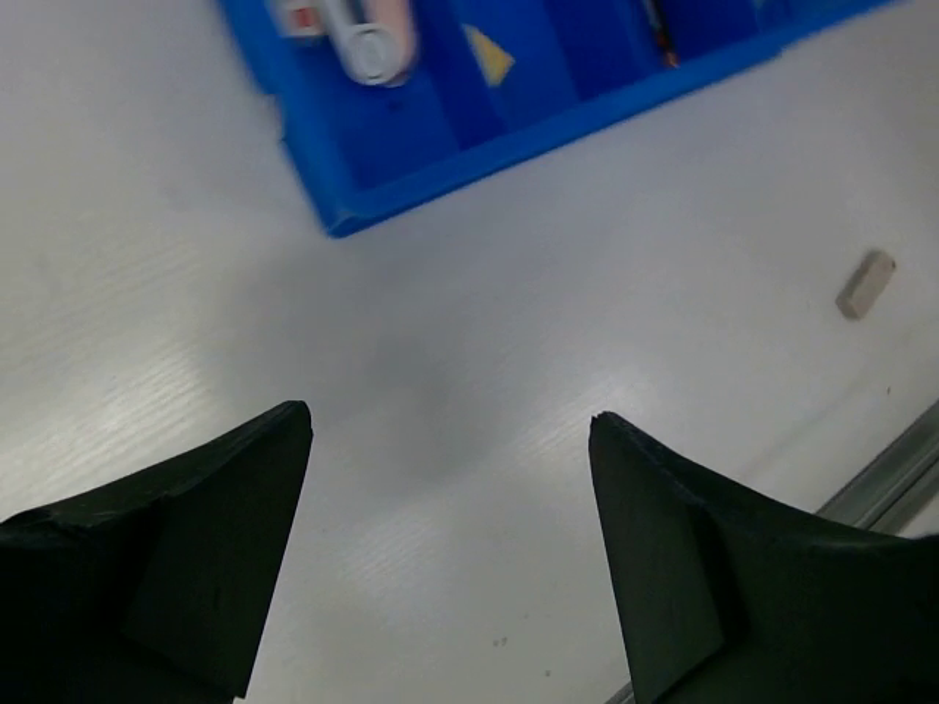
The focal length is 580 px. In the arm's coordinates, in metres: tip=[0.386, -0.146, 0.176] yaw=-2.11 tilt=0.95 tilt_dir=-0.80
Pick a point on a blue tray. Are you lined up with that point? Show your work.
Blue tray: pixel (376, 153)
Where the gripper would land if lowered vertically: (357, 394)
Offset right in the image ≈ 0.008 m
Offset up in the image ≈ 0.126 m
Image right, in the arm's axes = (cos(yaw), sin(yaw)) = (cos(-2.11), sin(-2.11)) = (-0.513, -0.858)
Image up, in the arm's axes = (-sin(yaw), cos(yaw)) = (0.858, -0.513)
Move = offset right · image right + offset up · image up = 0.008 · (-0.513, -0.858) + 0.126 · (0.858, -0.513) = (0.104, -0.072) m
Target = tip + move = (0.386, -0.146) + (0.104, -0.072) = (0.490, -0.218) m
Distance to move = √(0.104² + (-0.072)²) = 0.126 m
Lined up (within 0.02 m)? 0.126 ≥ 0.02, so no
